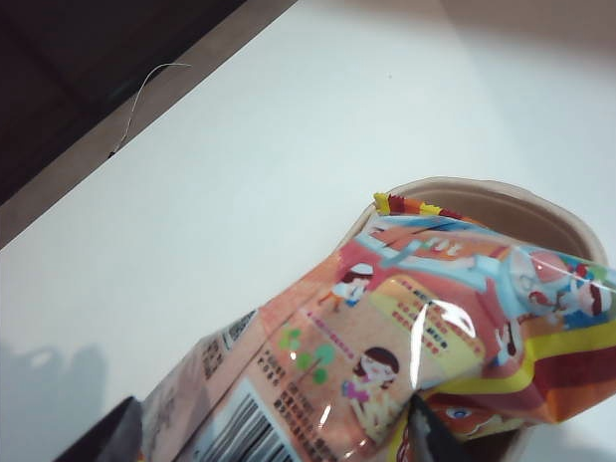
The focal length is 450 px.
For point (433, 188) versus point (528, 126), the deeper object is point (528, 126).
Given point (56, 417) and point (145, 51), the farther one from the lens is point (145, 51).
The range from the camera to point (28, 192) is 84.3 inches.
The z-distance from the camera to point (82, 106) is 86.6 inches.
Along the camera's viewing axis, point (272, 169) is 14.6 inches out.
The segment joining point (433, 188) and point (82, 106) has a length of 92.1 inches.
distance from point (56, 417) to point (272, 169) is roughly 9.2 inches
